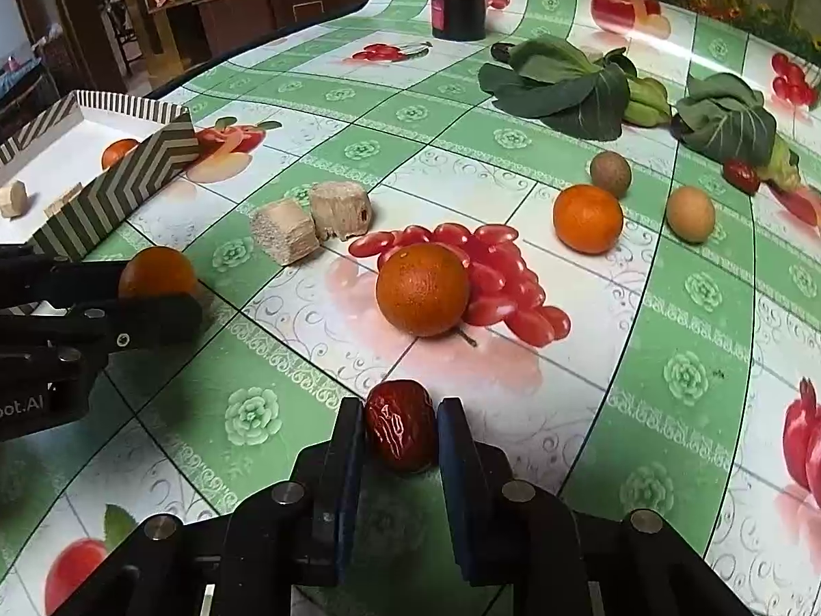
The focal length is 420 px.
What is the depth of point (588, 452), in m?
0.117
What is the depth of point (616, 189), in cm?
18.1
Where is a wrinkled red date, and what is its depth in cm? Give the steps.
Location: (400, 424)
Opposite edges: (396, 380), (405, 472)
Span in the image = sqrt((405 - 396)^2 + (472 - 380)^2) = 92 px
Physical span: about 2.6 cm
Depth = focal length * physical span / span in the image = 420 * 2.6 / 92 = 11.9 cm
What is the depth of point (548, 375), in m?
0.136
